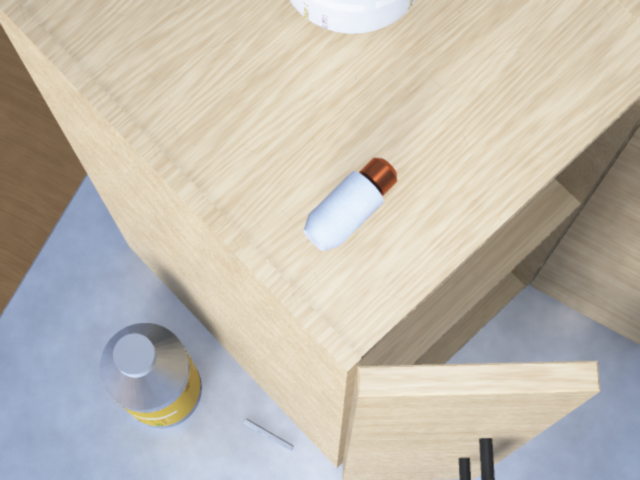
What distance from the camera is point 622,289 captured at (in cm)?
96.8

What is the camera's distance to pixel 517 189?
59.4 centimetres

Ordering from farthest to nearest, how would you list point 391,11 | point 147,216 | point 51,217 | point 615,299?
1. point 51,217
2. point 615,299
3. point 147,216
4. point 391,11

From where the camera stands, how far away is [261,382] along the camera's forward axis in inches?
40.25

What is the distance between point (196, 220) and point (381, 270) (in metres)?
0.10

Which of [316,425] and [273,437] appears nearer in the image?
[316,425]

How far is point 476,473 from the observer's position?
0.99 m

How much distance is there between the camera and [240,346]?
932 millimetres

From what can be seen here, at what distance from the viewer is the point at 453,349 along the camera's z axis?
1.06m

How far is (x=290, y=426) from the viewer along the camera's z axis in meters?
1.06

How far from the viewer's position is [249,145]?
600mm

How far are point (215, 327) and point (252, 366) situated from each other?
0.143ft

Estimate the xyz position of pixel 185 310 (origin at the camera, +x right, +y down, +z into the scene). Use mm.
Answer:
(-116, 61, 1084)

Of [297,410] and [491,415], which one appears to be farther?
[297,410]

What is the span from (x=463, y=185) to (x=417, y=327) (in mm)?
243

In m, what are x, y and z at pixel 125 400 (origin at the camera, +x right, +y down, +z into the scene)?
(-0.146, 0.120, 0.940)

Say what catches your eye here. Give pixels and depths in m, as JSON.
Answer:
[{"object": "plug", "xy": [350, 204], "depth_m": 0.571}, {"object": "bottle", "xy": [151, 375], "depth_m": 0.922}]

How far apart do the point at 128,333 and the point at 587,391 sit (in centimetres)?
46.0
